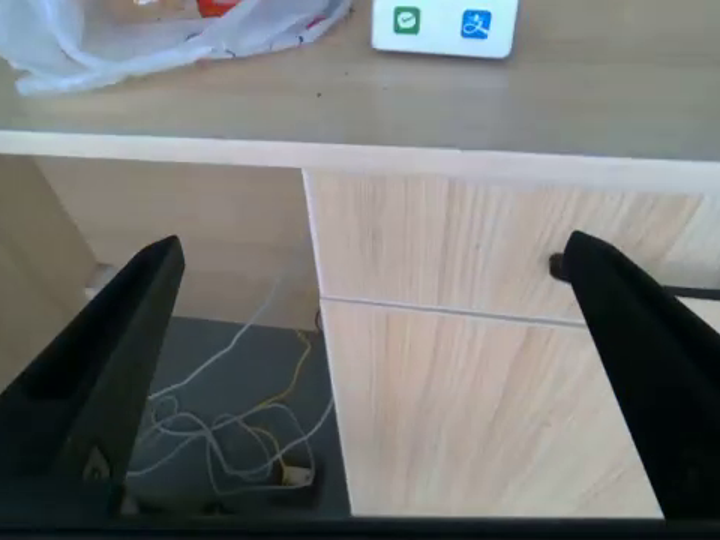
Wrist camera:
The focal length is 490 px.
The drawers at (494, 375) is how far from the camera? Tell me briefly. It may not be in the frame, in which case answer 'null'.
The camera sees the drawers at (494, 375) at a depth of 42.6 cm.
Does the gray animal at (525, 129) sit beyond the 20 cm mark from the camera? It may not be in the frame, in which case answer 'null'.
null
